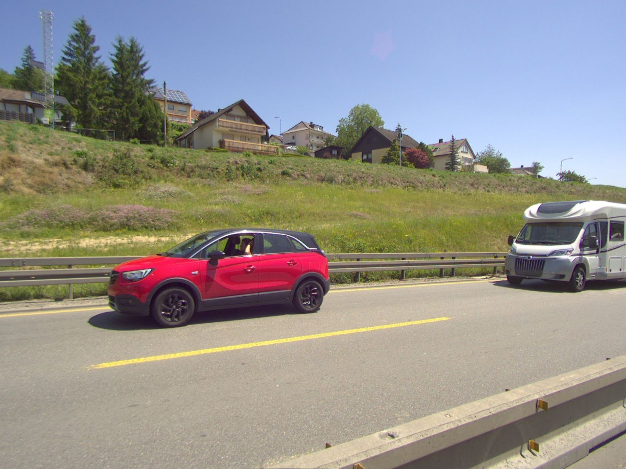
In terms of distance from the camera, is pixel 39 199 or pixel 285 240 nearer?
pixel 285 240

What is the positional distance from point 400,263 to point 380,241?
17.9 feet

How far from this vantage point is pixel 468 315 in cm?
741

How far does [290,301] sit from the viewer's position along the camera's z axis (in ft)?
27.1

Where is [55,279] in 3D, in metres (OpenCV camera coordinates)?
(-5.27, 0.89, 7.60)

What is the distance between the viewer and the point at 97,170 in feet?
95.3

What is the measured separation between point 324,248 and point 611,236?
10.7 m

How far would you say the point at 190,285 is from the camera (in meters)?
6.20

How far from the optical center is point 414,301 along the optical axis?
28.5ft

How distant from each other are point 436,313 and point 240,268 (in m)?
3.82

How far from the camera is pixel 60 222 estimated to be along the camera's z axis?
1658 cm

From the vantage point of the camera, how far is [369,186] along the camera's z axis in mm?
42635

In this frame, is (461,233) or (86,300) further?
(461,233)

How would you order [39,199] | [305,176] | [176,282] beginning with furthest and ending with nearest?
1. [305,176]
2. [39,199]
3. [176,282]

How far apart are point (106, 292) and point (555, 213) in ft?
45.1

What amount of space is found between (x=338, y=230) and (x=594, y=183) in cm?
7707

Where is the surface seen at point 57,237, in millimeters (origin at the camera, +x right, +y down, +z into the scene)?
(-9637, 96, 14001)

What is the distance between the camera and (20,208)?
58.0 ft

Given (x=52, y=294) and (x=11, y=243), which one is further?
(x=11, y=243)

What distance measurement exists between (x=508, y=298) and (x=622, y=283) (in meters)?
6.66

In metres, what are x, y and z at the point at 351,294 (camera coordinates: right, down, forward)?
(0.94, 1.41, 9.51)

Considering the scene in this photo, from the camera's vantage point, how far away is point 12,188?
22773 mm

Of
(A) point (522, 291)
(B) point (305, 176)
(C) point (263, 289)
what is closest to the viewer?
(C) point (263, 289)
